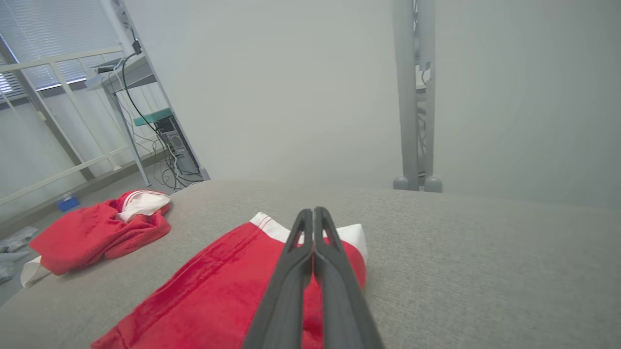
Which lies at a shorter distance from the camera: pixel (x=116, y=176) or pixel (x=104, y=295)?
pixel (x=104, y=295)
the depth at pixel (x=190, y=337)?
approximately 159mm
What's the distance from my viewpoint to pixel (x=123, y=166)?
approximately 2371mm
